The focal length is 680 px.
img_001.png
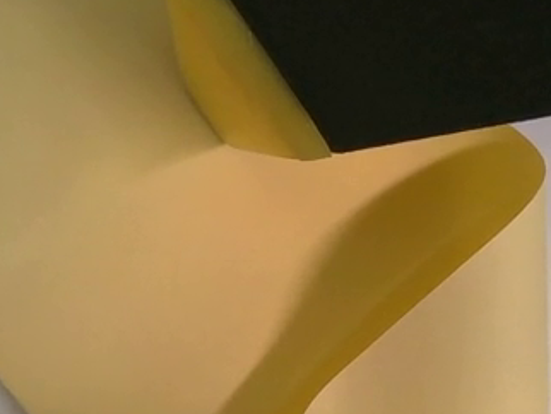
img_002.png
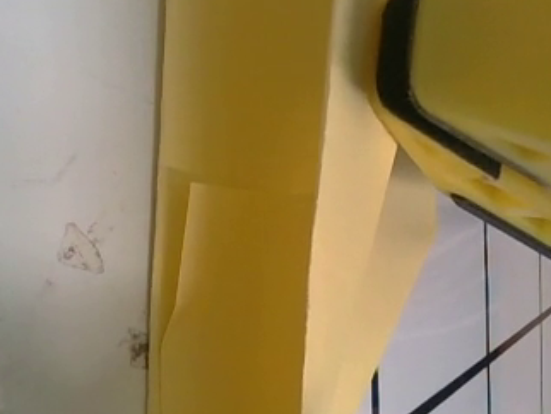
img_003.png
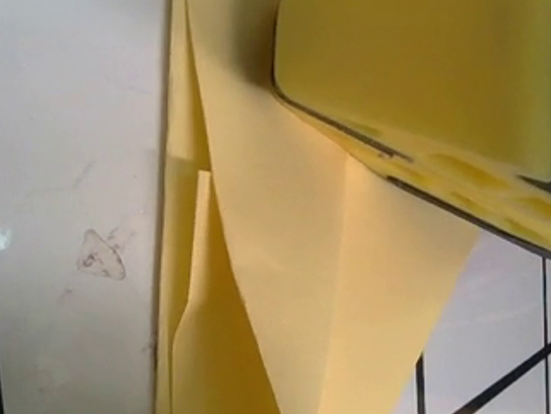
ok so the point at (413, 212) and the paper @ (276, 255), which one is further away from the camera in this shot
the point at (413, 212)
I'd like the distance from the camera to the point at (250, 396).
about 3.8 inches
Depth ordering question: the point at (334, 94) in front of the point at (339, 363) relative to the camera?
yes
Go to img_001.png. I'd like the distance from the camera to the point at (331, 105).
about 3.2 inches
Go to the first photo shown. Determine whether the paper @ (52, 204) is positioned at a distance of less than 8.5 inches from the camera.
yes
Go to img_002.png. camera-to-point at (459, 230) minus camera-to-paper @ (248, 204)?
about 5.0 inches
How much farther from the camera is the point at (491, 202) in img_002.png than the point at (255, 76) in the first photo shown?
0.9 inches
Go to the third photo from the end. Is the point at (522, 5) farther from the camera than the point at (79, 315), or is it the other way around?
the point at (79, 315)
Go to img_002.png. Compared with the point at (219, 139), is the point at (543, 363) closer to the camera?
no
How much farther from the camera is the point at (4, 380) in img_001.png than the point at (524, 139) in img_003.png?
1.2 inches
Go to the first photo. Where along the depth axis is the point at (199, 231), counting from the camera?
about 4.5 inches
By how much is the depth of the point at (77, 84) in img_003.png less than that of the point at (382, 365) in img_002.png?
3.0 inches
